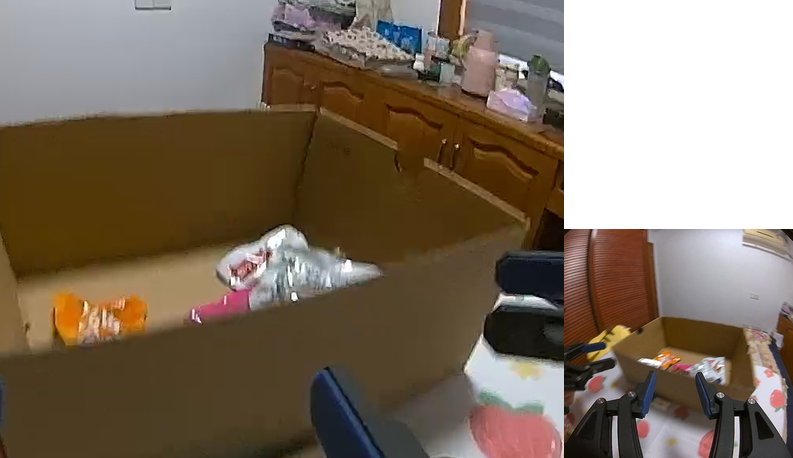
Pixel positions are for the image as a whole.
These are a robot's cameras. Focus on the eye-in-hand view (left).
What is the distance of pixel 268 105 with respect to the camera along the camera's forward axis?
7.942ft

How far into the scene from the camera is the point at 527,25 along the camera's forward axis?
1641 mm

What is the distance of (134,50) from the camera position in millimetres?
1979

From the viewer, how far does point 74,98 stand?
75.52 inches

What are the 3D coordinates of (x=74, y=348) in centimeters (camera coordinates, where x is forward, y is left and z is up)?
(13.3, 6.0, -3.6)

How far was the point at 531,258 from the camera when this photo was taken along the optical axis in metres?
0.192

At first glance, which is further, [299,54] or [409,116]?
[299,54]

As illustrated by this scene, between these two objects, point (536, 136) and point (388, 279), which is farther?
point (536, 136)

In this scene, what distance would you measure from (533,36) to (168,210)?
5.950 ft

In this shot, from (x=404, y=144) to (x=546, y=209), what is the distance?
0.597 m

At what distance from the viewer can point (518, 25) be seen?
167.4 centimetres

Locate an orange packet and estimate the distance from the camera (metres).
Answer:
(102, 317), 0.304 metres

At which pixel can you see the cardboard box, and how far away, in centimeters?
(225,391), 18.4 centimeters

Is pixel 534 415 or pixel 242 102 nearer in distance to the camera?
pixel 534 415

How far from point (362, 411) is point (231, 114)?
0.333 m

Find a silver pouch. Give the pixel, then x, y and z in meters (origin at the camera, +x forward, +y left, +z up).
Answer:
(293,265), at (0.332, -0.009, -0.025)

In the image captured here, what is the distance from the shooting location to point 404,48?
1.962 m

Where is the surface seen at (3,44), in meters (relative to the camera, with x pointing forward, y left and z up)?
(1.630, 1.071, 0.761)

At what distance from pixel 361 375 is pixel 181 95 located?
7.043 feet

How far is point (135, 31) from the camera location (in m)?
1.938
